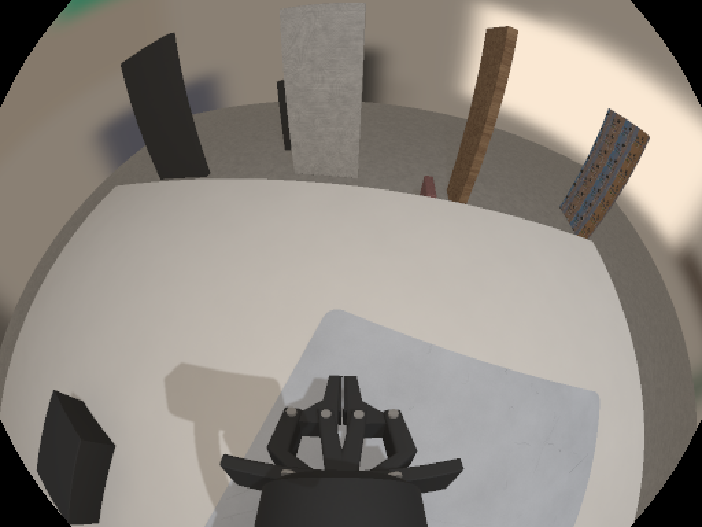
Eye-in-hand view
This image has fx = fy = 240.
Prompt: Find the depth of the spot at (402, 244). A rough figure will do.
Response: 211 millimetres

Prompt: Could you estimate how far the spot at (384, 293) is from the camera? A rough figure will do.
Response: 179 millimetres

Prompt: what is distance between the spot at (542, 308) and the spot at (148, 314)
A rough figure will do.
Response: 358 millimetres

Prompt: the depth at the spot at (141, 205)? A rough figure will do.
Response: 257 millimetres

Prompt: Give the 3D distance separating the spot at (141, 205) and the spot at (357, 106). A rough figure will do.
Response: 1523 millimetres

Prompt: Do you think the spot at (542, 308) or the spot at (357, 106) is closer to the camera?
Response: The spot at (542, 308)

Prompt: From where this photo was taken, how far away is the spot at (148, 314)? A rough figure will do.
Response: 155 millimetres

Prompt: How much distance separates the camera from the spot at (536, 232)? A rough figure will do.
Response: 233 millimetres

